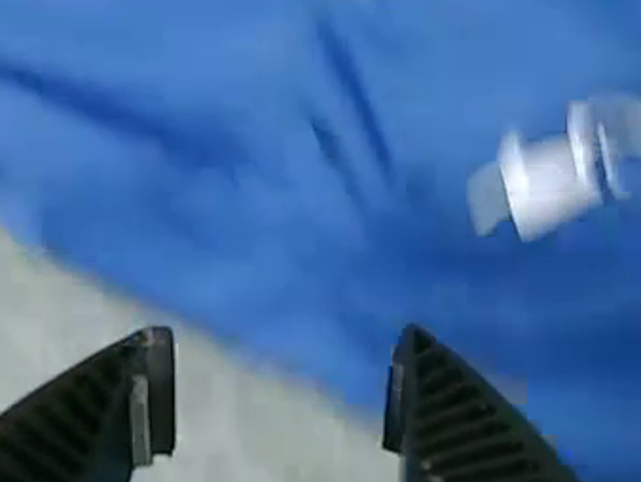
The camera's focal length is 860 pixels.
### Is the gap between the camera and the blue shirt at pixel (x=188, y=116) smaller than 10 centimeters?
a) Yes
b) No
b

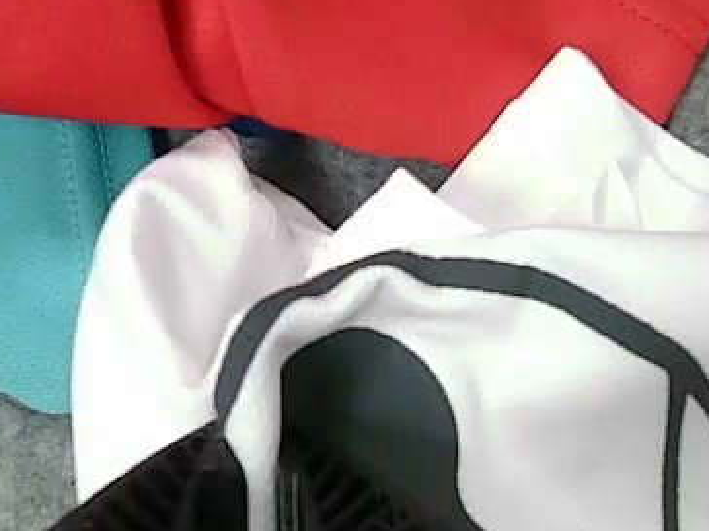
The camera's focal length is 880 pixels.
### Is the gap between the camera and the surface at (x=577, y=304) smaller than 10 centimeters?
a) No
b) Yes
a

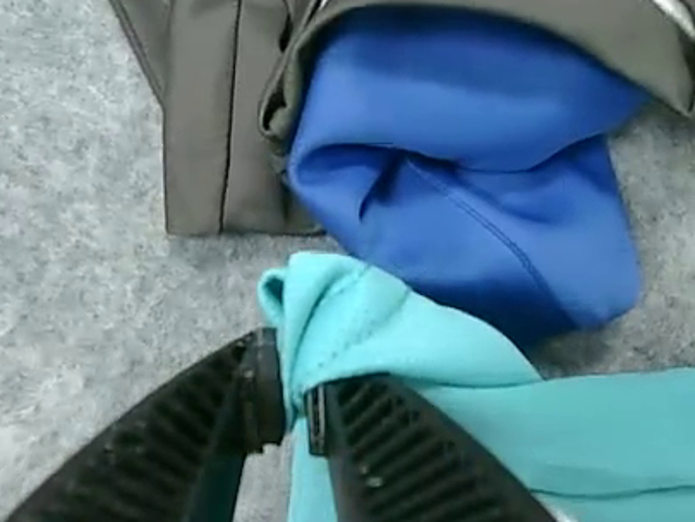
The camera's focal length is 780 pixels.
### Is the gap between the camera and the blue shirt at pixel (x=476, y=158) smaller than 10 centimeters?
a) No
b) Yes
a

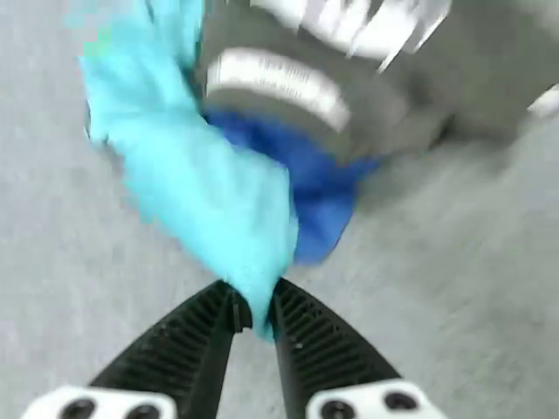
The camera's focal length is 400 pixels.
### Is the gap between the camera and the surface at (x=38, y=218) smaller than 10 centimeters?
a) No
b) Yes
a

